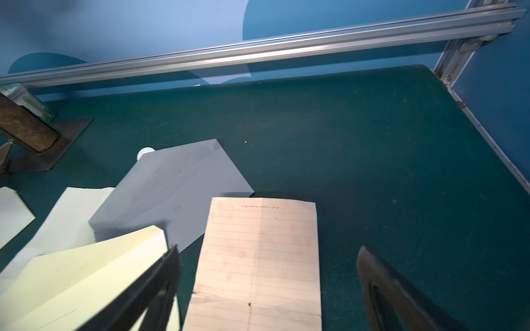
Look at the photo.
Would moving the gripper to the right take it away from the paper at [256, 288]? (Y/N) Y
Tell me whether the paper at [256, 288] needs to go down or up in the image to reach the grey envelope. up
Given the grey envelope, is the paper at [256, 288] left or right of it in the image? right
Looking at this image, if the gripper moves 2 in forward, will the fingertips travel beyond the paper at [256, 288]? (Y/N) N
